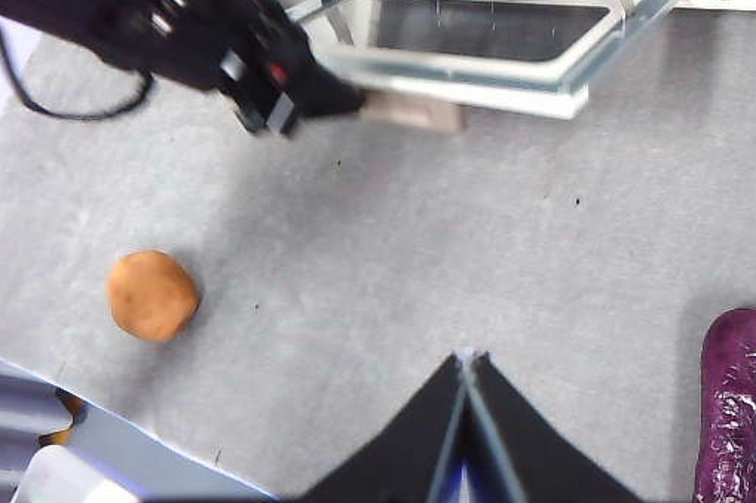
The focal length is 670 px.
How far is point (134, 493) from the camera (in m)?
0.539
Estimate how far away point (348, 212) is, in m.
0.545
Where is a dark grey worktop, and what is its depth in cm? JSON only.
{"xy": [476, 245], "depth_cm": 48.3}
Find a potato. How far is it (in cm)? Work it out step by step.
Location: (153, 296)
Edges: (116, 261), (183, 329)
Size in pixels = sqrt((183 - 116)**2 + (329 - 261)**2) = 95 px
Actual size ~ 8.0 cm
Distance from the camera = focal length * actual size / size in pixels = 670 * 8.0 / 95 = 56.4 cm
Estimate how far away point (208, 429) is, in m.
0.529
